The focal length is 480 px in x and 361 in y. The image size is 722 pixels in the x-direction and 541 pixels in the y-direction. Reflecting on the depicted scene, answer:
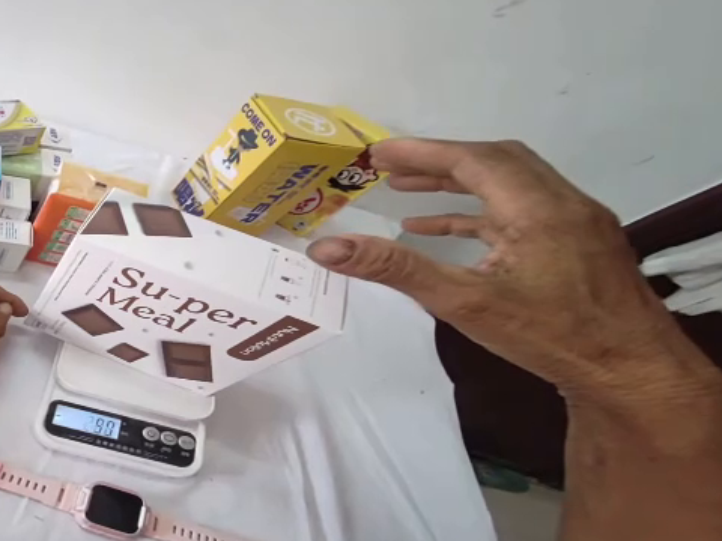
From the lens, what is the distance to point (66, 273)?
0.285m

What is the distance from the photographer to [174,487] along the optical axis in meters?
0.352

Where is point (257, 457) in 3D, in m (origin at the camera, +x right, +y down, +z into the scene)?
(-0.056, 0.199, 0.430)

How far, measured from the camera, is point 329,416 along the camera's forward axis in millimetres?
521

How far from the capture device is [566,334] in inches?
10.69

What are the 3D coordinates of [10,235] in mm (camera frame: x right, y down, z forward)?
(-248, -54, 363)

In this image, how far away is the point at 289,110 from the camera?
58.1 centimetres

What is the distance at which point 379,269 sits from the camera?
25.9 centimetres

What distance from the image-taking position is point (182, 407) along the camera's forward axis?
37.7 cm

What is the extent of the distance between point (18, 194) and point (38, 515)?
35.0 centimetres

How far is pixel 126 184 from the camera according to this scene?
1.417 ft

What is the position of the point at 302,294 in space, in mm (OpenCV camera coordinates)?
(-23, 16, 335)

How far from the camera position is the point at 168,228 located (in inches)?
12.17
